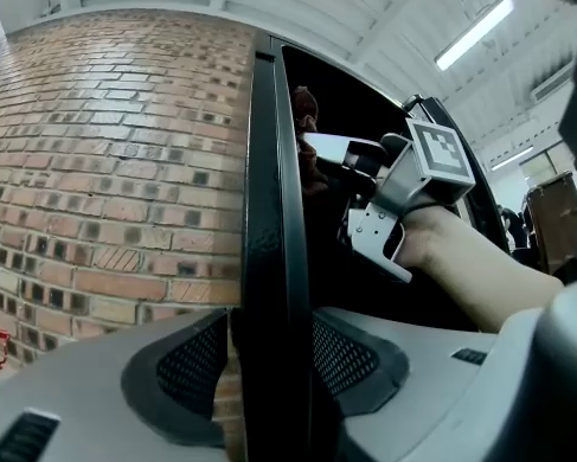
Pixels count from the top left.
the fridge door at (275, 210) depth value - 102 millimeters
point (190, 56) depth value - 513 millimeters
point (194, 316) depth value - 94 millimeters
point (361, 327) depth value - 81 millimeters
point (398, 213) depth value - 138 millimeters
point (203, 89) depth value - 504 millimeters
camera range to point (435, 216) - 141 millimeters
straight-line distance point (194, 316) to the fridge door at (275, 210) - 80 millimeters
